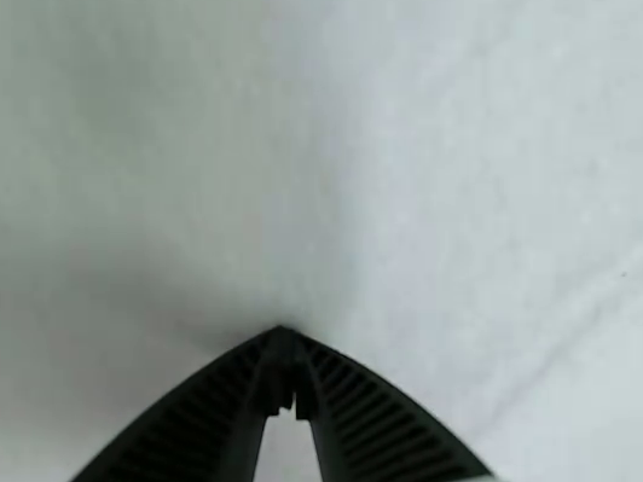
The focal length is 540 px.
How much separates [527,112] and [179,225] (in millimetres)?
86

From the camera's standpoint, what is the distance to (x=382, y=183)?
0.435ft

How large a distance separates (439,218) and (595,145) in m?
0.040

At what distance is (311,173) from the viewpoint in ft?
0.421

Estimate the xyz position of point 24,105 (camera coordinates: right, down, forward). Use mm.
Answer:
(-63, -29, 118)

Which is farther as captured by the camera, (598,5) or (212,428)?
(598,5)

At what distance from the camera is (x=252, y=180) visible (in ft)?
0.417

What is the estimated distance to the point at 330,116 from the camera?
123 millimetres

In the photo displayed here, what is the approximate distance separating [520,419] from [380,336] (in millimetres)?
58

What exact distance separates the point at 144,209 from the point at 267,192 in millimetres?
29

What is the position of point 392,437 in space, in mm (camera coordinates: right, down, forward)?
(12, 33, 91)

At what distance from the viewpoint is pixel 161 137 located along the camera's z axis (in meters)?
0.121

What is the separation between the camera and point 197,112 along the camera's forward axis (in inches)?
4.72

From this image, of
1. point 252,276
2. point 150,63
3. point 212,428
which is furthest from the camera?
point 252,276

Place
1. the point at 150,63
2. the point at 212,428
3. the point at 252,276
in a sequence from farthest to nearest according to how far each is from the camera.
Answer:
1. the point at 252,276
2. the point at 150,63
3. the point at 212,428

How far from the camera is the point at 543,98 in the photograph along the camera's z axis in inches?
4.97

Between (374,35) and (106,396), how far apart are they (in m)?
0.116

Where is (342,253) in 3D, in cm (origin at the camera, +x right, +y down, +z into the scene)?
(0.5, 0.3, 13.9)

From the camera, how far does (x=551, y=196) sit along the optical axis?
0.136 metres

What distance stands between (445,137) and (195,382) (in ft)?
0.257

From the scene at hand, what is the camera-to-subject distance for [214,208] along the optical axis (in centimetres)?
12.9

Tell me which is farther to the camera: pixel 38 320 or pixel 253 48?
pixel 38 320
